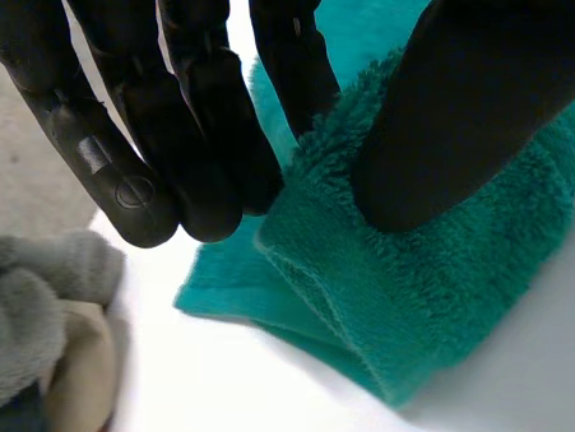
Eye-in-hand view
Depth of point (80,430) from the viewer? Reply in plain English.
It's 25.1 cm away.
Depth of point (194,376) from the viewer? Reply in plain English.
The camera is 23.7 cm from point (194,376).
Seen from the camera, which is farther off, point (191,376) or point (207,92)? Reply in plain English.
I'd go with point (191,376).
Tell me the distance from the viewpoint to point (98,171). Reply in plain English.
Roughly 11.7 cm.
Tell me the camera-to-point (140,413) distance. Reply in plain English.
Point (140,413) sits about 25.3 cm away.
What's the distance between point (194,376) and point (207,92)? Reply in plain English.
It's about 15.3 cm.
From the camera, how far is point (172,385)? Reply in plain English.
Maybe 24.6 cm.
